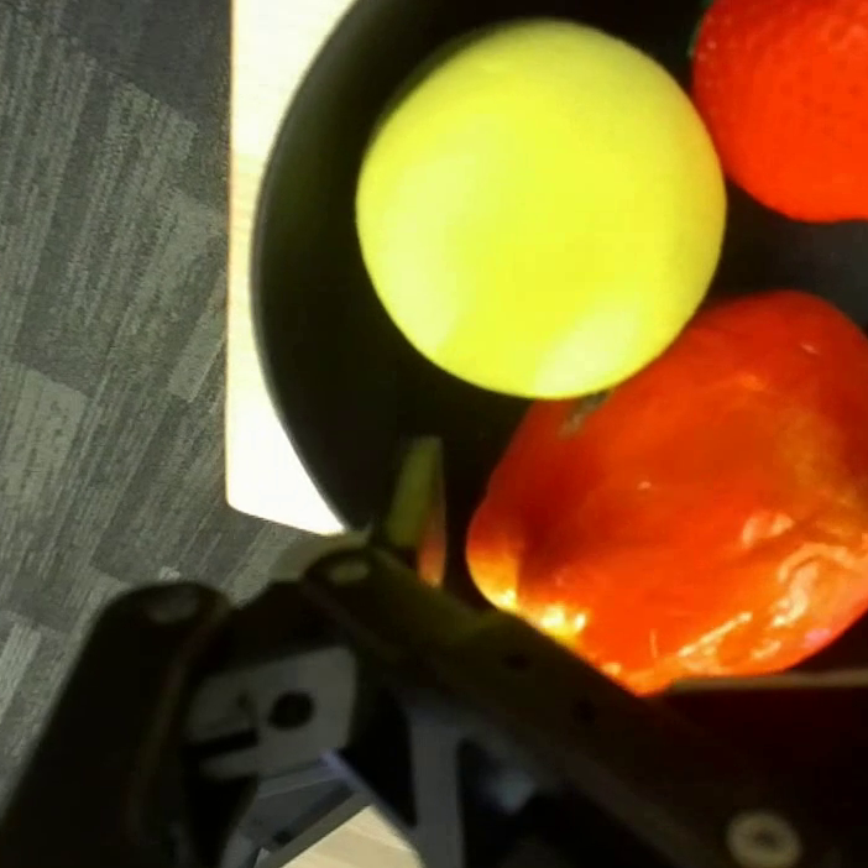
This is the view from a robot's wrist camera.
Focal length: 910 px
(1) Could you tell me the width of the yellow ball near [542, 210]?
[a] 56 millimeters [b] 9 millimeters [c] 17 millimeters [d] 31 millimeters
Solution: a
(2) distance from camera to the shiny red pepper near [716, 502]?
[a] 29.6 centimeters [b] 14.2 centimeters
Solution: b
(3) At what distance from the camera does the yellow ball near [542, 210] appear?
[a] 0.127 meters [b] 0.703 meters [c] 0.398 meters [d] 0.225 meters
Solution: a
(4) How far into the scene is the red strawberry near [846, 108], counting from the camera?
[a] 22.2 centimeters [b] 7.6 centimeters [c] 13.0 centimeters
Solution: c
